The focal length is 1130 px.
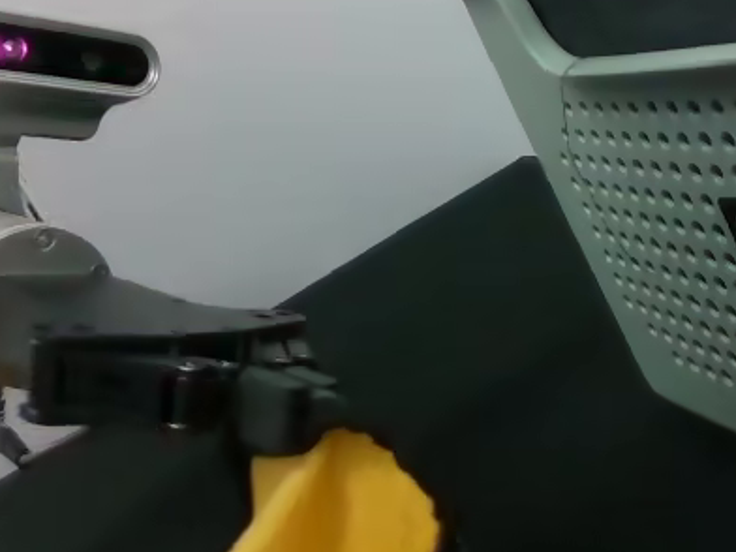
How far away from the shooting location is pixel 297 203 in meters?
0.823

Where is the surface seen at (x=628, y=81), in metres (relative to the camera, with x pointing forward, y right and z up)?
(0.337, 0.078, 0.059)

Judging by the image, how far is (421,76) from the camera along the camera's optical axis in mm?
850

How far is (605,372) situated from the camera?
0.504m

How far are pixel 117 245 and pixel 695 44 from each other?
1.749 feet

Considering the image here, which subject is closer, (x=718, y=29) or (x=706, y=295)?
(x=718, y=29)

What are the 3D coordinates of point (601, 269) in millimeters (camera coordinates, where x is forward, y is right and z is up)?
(438, 91, 3)

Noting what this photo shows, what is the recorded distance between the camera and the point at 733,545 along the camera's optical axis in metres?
0.357

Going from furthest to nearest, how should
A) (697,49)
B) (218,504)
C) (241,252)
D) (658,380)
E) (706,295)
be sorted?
(241,252) > (218,504) > (658,380) > (706,295) > (697,49)

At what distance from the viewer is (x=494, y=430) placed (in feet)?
1.644

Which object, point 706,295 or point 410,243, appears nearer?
point 706,295

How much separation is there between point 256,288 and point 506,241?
18.9 cm

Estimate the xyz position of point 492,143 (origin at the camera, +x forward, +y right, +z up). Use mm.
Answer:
(880, 97, 103)

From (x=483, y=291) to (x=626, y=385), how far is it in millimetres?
196

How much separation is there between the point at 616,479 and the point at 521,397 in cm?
10.3

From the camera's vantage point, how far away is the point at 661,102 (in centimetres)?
33.0

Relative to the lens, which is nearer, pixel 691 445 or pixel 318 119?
pixel 691 445

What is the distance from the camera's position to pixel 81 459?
0.723 metres

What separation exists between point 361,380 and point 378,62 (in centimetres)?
30.0

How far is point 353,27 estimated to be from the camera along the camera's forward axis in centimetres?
82.6

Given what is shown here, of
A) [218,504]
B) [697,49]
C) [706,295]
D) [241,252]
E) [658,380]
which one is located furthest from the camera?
[241,252]

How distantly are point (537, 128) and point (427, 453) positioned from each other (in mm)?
166

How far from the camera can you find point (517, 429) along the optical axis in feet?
1.617
